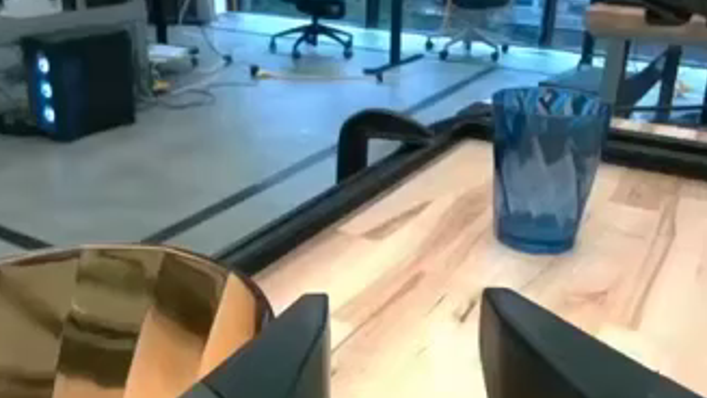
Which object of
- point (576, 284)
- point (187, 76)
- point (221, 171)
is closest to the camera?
point (576, 284)

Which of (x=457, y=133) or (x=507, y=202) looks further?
(x=457, y=133)

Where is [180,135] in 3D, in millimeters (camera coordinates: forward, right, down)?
(3503, -871, -320)

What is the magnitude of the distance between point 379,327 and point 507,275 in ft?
0.399

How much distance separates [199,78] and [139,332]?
4.499m

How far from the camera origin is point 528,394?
0.278ft

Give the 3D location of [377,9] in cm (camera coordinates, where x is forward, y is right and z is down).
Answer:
(535.7, 18.0, -144.5)

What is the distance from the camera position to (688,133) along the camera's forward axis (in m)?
0.832

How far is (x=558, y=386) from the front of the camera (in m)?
0.076

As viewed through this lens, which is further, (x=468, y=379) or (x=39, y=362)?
(x=468, y=379)

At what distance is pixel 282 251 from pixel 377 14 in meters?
5.054

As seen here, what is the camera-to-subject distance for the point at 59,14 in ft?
10.767

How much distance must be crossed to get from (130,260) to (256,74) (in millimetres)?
4636

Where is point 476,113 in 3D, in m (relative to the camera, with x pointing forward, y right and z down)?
(0.844, 0.147, -0.102)

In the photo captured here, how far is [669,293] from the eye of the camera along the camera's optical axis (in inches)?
19.60

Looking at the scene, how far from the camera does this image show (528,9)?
488.2 cm

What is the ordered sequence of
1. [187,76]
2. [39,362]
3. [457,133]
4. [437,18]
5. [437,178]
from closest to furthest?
[39,362], [437,178], [457,133], [187,76], [437,18]

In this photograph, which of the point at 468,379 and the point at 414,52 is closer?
the point at 468,379

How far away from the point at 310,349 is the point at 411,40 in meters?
5.487

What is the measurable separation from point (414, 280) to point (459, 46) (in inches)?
199.01

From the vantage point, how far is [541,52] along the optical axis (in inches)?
193.97

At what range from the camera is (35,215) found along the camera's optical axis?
258.1cm

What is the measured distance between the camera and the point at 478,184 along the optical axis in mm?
680
